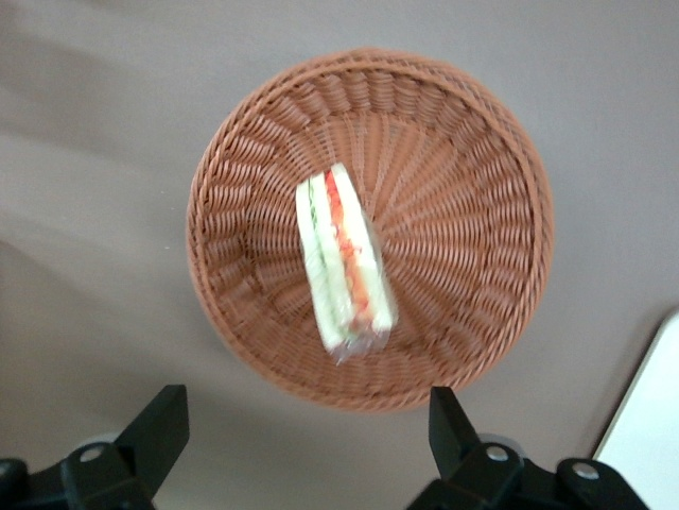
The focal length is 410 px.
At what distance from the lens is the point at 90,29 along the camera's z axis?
355mm

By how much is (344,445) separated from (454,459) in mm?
341

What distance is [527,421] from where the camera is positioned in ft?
1.345

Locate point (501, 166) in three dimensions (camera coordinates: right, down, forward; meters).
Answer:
(0.126, -0.075, 0.326)

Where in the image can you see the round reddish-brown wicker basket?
[476, 211]

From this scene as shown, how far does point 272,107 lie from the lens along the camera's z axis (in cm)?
32.0

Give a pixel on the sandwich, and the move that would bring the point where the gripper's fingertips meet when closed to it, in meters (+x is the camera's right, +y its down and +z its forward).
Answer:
(343, 264), offset (0.013, -0.050, 0.124)

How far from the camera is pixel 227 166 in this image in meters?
0.332

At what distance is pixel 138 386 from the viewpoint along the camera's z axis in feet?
1.395

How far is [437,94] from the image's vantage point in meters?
0.310

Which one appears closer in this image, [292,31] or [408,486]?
[292,31]

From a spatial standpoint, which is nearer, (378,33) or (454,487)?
(454,487)

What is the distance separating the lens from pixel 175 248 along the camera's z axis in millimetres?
392

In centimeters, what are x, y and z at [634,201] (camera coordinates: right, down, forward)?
(25.8, -5.2, 36.1)

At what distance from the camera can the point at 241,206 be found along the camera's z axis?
36.4 cm

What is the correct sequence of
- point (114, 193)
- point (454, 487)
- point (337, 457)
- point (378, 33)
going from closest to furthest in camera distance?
point (454, 487) → point (378, 33) → point (114, 193) → point (337, 457)

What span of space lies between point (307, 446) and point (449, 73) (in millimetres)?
373

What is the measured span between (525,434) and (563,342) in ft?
0.336

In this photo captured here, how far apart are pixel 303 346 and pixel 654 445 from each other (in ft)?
1.184

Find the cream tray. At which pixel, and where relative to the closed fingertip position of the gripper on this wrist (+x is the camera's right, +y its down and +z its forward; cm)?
(649, 425), offset (31.4, 11.0, 23.9)
